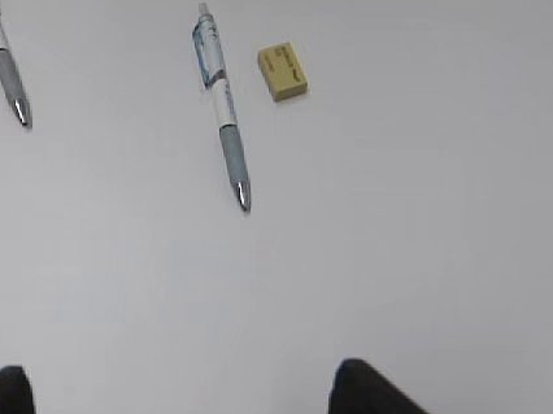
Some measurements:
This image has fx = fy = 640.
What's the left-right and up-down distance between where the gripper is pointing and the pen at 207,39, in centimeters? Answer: In the wrist camera view, aligning the jaws with the pen at 207,39 takes a move of 2.1 centimeters right and 4.4 centimeters up.
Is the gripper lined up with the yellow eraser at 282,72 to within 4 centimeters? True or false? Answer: false
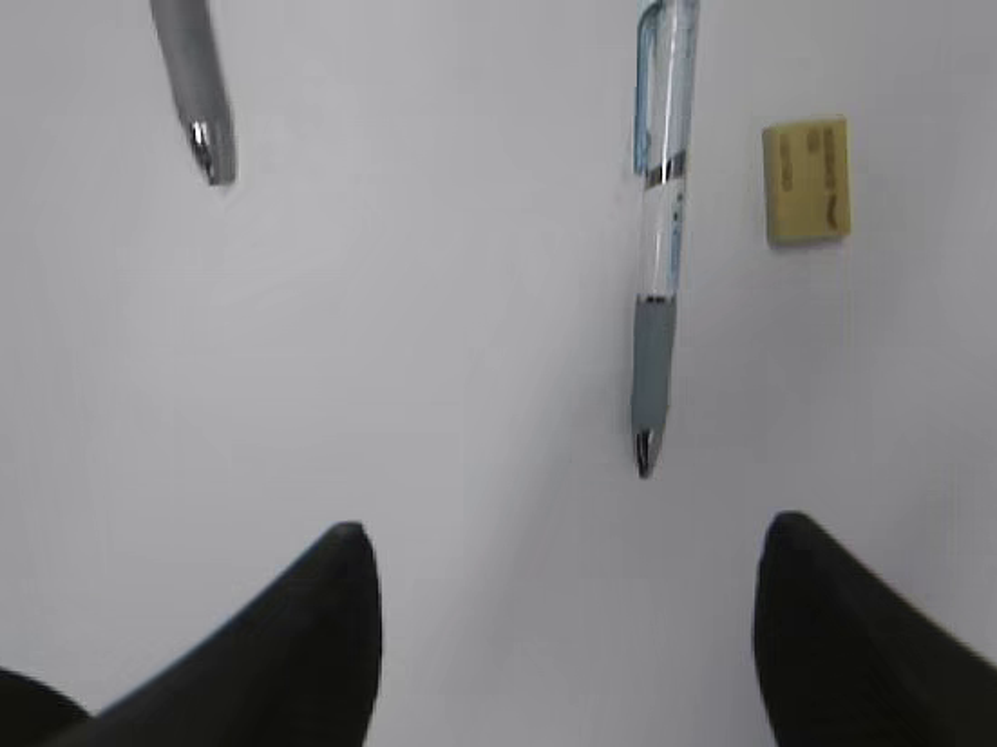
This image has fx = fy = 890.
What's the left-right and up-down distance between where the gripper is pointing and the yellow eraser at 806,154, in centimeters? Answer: In the wrist camera view, aligning the jaws with the yellow eraser at 806,154 takes a move of 6.6 centimeters right and 3.4 centimeters up.
